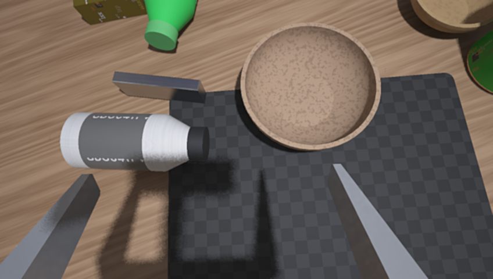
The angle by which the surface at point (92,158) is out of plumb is 41 deg.
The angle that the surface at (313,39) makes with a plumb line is 25 deg.
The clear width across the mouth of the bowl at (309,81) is 11 cm.
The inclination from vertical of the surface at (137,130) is 82 deg.
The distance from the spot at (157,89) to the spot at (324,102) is 16 cm.
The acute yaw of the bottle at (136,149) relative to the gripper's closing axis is 5 deg.
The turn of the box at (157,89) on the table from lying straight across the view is 8 deg.
